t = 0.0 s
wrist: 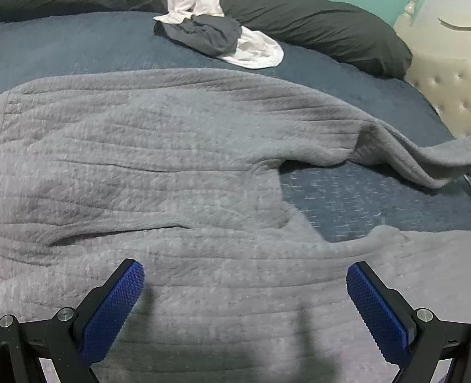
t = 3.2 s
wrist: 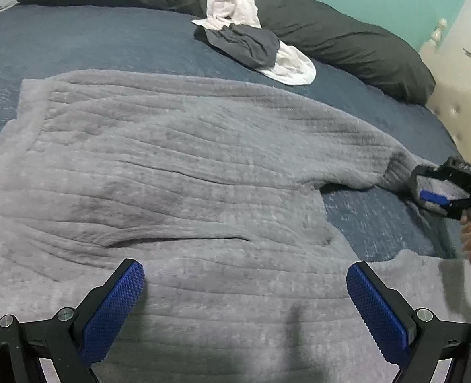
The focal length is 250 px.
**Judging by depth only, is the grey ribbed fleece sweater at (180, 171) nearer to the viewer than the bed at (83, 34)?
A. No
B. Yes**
B. Yes

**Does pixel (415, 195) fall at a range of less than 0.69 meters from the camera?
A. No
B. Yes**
B. Yes

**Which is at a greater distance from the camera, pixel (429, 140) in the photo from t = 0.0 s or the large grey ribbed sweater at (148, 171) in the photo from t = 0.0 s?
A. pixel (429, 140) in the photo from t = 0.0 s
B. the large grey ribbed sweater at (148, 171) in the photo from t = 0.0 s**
A. pixel (429, 140) in the photo from t = 0.0 s

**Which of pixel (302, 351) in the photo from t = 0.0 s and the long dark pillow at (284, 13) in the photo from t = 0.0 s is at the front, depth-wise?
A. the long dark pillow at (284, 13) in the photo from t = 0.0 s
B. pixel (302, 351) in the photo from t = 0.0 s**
B. pixel (302, 351) in the photo from t = 0.0 s

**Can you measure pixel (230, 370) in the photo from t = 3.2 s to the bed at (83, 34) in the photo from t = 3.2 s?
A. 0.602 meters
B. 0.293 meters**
A. 0.602 meters

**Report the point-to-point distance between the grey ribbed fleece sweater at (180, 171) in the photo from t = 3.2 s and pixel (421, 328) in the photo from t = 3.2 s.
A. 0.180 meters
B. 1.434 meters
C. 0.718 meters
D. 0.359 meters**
A. 0.180 meters

